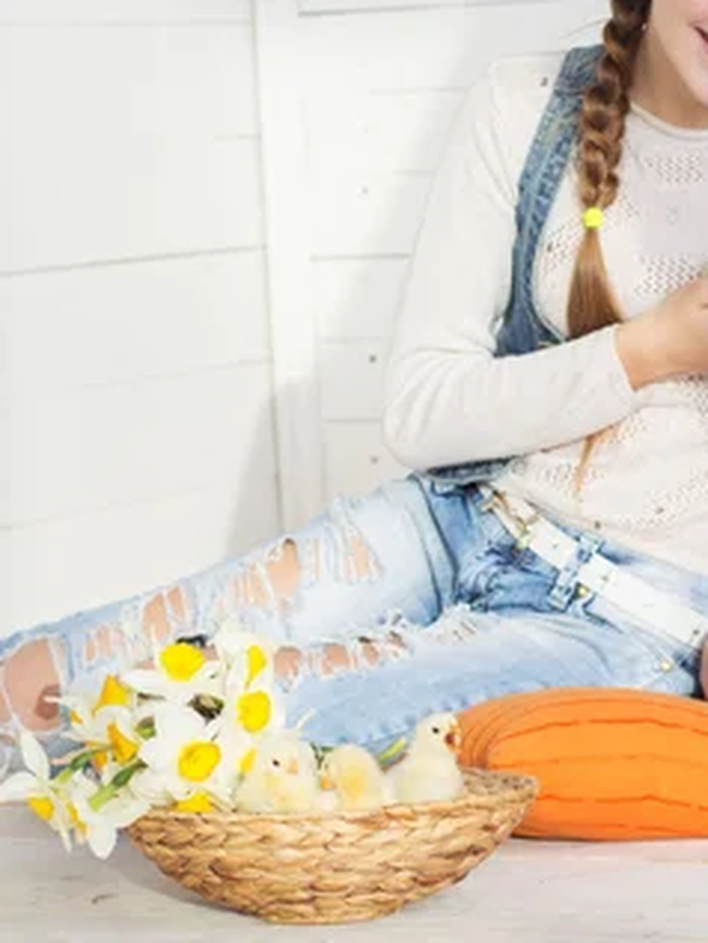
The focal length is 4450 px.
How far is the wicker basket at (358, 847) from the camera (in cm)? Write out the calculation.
Edge pixels: (132, 845), (537, 791)
Actual size ≈ 26.0 cm
Size in the image = sqrt((537 - 132)^2 + (845 - 791)^2) = 409 px
Distance = focal length * actual size / size in the image = 4450 * 26.0 / 409 = 282.9 cm
